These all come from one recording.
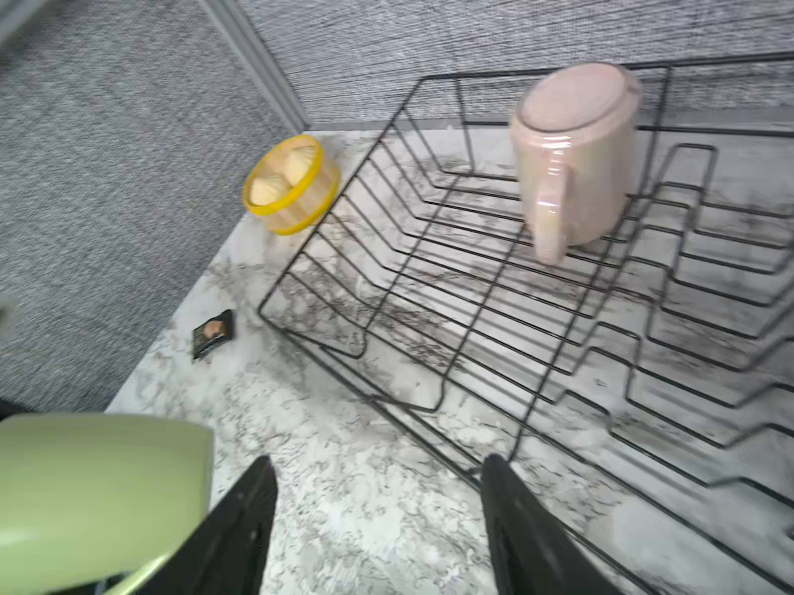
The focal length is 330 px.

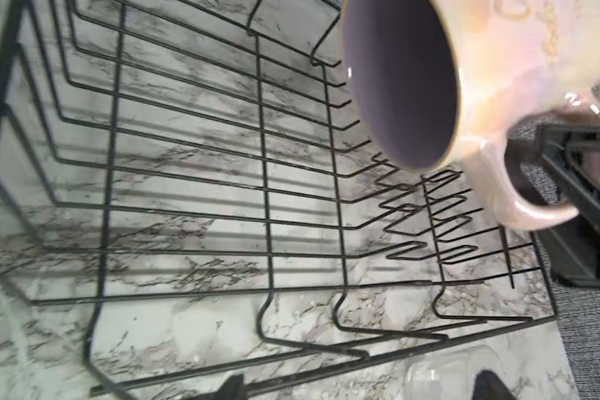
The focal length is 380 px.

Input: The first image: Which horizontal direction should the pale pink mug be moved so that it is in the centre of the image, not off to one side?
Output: left
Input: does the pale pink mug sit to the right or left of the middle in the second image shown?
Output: right
